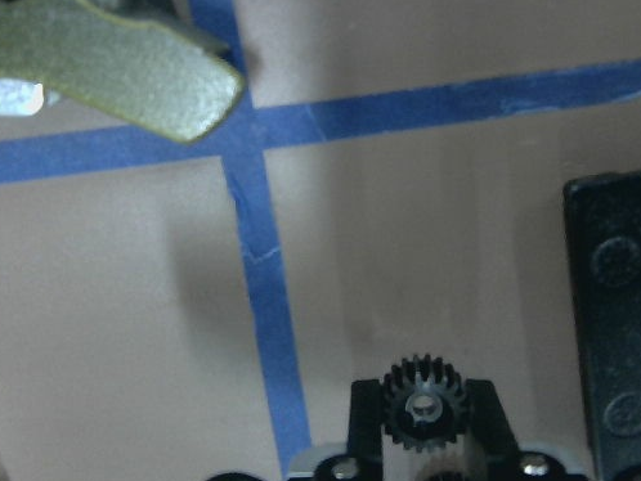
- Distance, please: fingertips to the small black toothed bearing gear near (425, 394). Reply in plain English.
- Straight-line range from the fingertips to the small black toothed bearing gear near (425, 394): 0.022 meters.
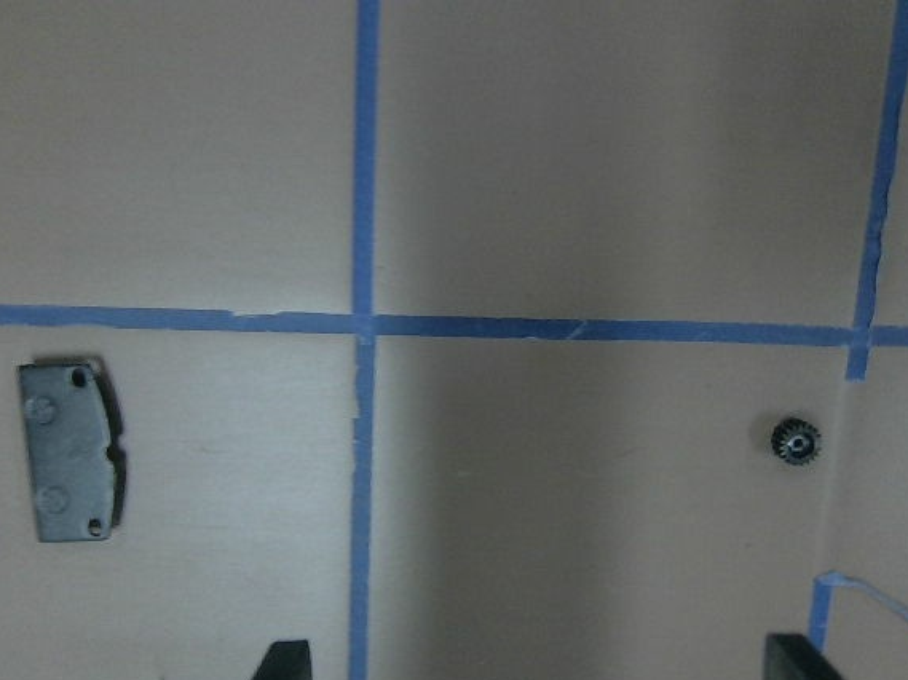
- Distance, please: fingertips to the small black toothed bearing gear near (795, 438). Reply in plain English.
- Straight-line range from the fingertips to the small black toothed bearing gear near (795, 438): 0.250 meters.
